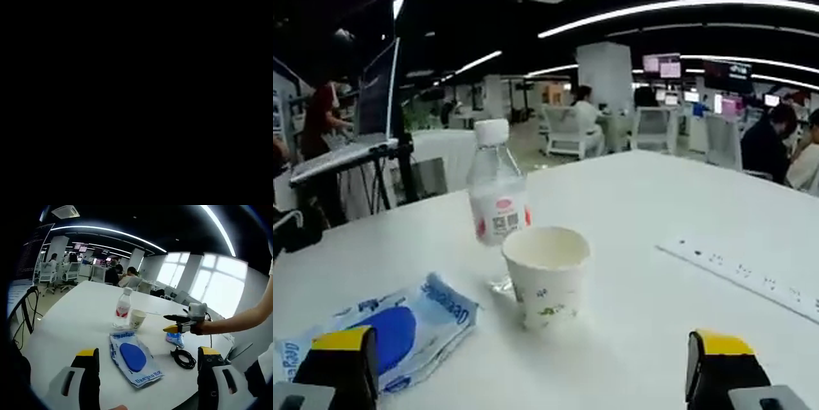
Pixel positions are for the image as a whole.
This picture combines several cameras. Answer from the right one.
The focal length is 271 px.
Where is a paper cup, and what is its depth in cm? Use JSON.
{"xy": [547, 272], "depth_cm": 18.6}
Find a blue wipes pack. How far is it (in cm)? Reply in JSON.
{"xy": [380, 336], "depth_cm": 20.9}
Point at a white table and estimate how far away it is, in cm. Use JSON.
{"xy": [648, 338], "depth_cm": 20.5}
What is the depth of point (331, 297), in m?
0.275
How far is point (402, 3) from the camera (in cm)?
253.9
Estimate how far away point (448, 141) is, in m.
1.908
